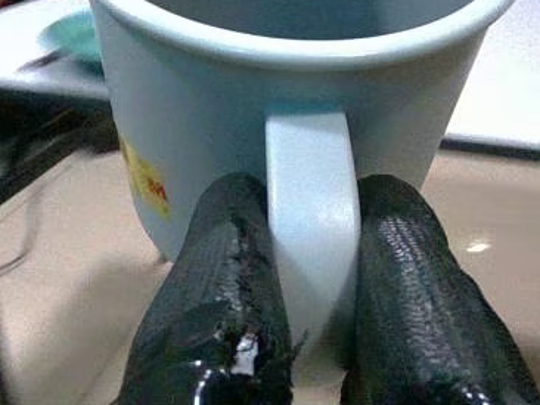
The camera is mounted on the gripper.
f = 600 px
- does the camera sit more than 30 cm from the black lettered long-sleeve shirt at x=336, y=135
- Can't see any black lettered long-sleeve shirt
